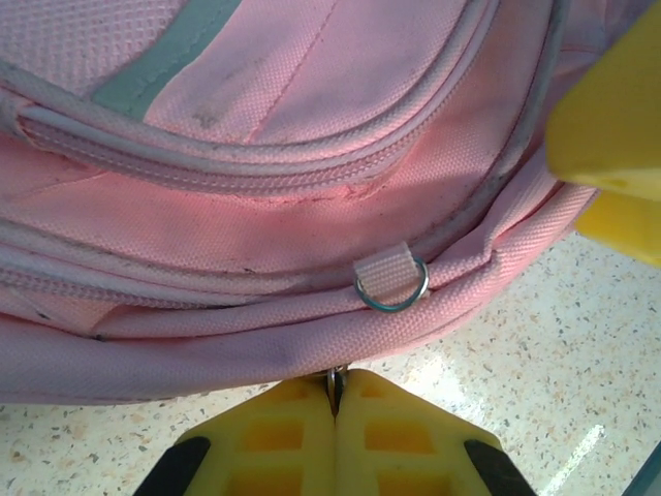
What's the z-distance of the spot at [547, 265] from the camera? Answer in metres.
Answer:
The depth is 0.231 m.
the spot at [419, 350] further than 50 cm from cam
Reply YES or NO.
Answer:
NO
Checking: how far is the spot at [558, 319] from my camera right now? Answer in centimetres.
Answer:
It's 22.8 cm away.
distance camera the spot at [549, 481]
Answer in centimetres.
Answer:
It's 21.1 cm away.
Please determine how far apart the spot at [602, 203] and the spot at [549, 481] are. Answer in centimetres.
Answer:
That's roughly 16.3 cm.
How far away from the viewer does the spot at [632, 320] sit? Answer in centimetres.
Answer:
Somewhere near 24.4 cm.
